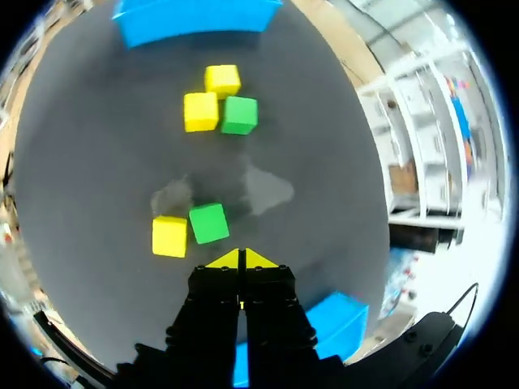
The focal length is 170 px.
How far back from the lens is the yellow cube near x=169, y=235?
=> 0.13 m
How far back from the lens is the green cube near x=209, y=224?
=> 0.14 m
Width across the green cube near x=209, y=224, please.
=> 0.03 m
